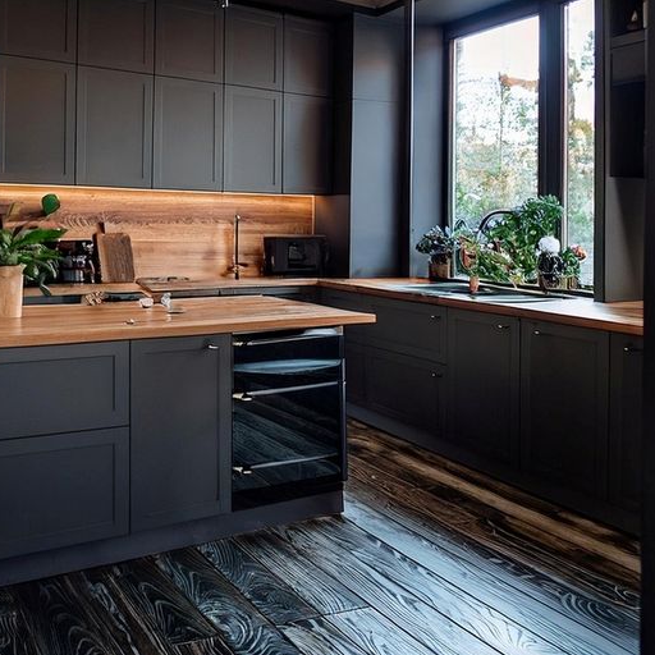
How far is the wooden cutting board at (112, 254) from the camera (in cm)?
562.9
